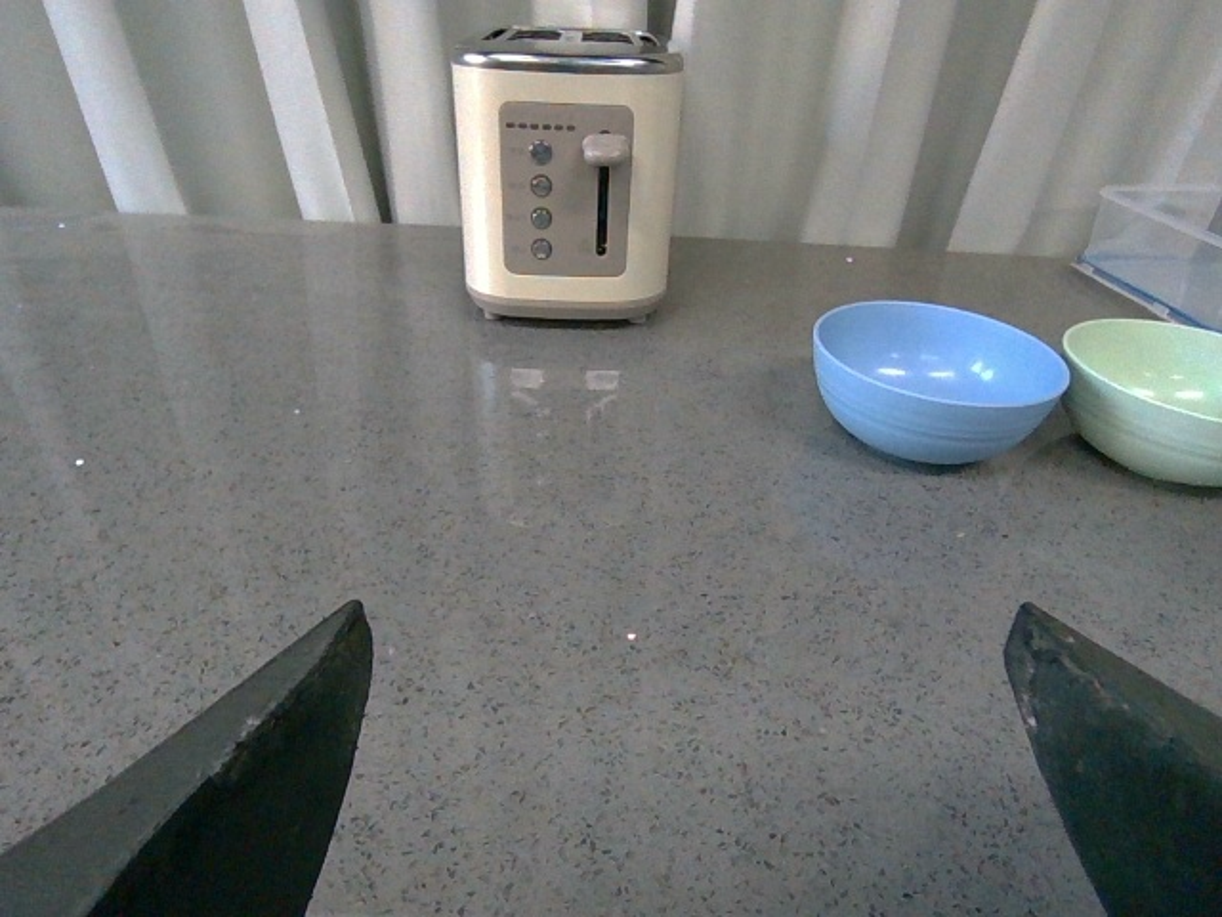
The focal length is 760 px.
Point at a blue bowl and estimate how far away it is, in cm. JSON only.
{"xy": [995, 386], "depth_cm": 44.6}
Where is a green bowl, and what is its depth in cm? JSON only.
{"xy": [1142, 400], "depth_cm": 38.1}
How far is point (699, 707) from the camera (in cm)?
27.4
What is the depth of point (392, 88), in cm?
70.8
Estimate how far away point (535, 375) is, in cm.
49.6
